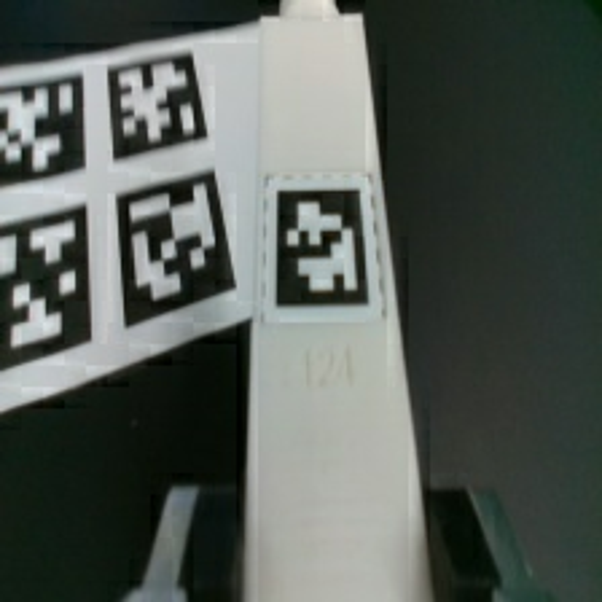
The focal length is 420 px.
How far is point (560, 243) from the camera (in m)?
0.227
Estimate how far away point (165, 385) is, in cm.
17.4
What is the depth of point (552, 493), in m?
0.172
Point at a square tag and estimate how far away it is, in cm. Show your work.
Position in the image: (173, 237)
Endpoints: (122, 257), (225, 238)
Apparent size = sqrt((225 - 122)^2 + (257 - 238)^2) = 105 px
Actual size ≈ 4.7 cm
Depth = focal length * actual size / apparent size = 420 * 4.7 / 105 = 18.8 cm
